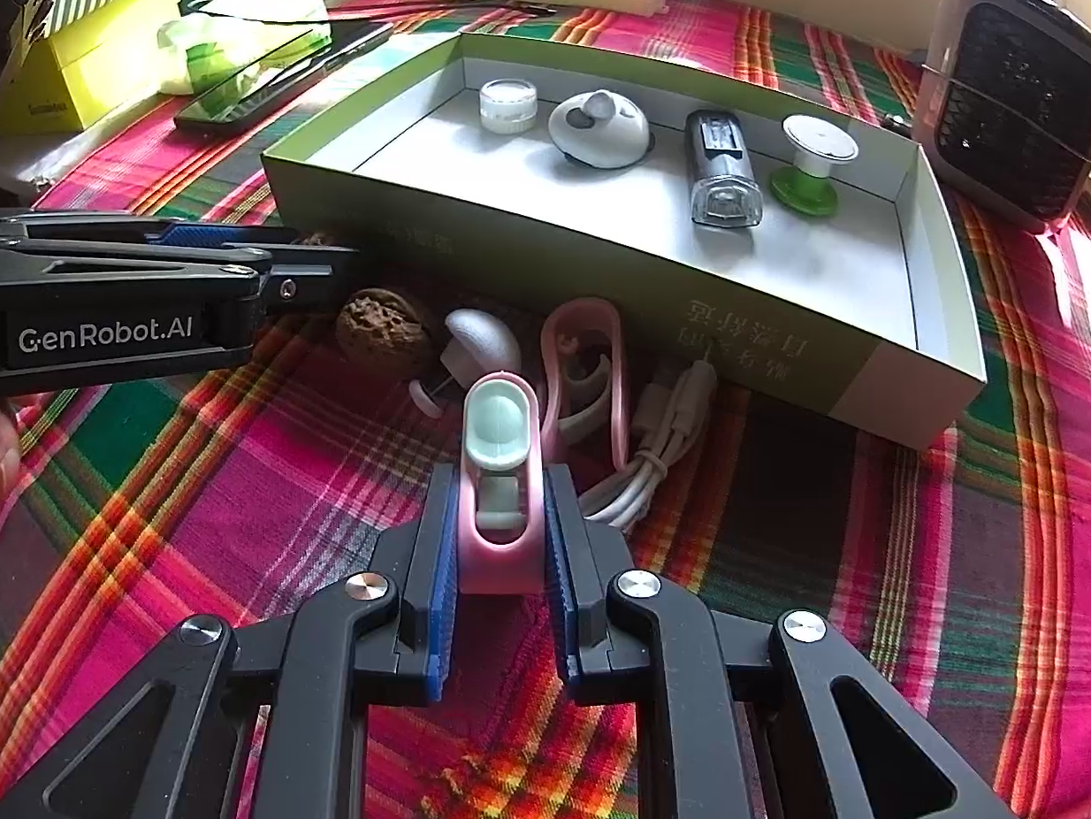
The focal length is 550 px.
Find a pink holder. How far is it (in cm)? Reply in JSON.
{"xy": [490, 567], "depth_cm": 10.3}
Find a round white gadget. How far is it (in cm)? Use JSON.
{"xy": [509, 99], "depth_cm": 23.2}
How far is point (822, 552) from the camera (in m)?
0.11
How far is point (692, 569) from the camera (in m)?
0.12
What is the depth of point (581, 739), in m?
0.09
